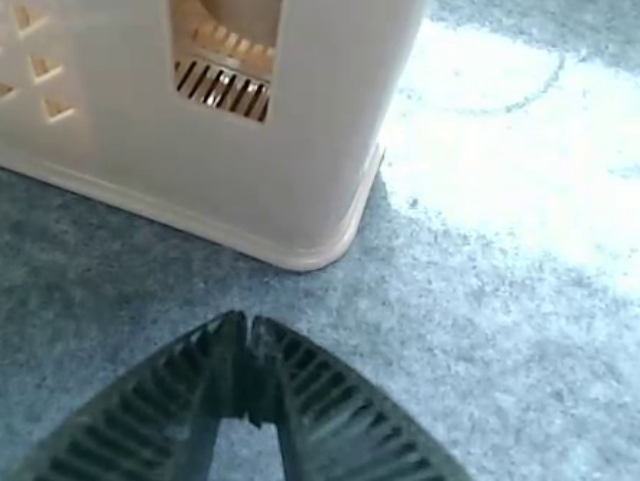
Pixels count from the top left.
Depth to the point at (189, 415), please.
9.2 cm
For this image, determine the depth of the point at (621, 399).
18.4 cm
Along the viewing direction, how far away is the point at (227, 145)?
15.2 cm
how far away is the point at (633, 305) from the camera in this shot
20.0 cm
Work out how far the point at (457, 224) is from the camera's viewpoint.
20.5 cm
